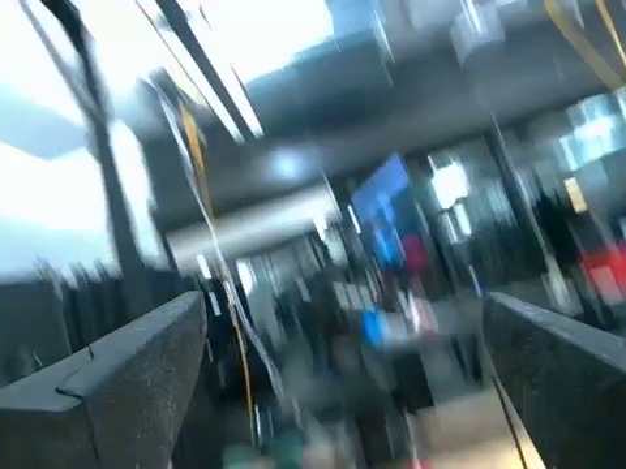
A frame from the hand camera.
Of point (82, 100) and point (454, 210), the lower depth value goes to point (82, 100).
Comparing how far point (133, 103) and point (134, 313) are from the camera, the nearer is point (134, 313).
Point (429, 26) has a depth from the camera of 3.6 metres.
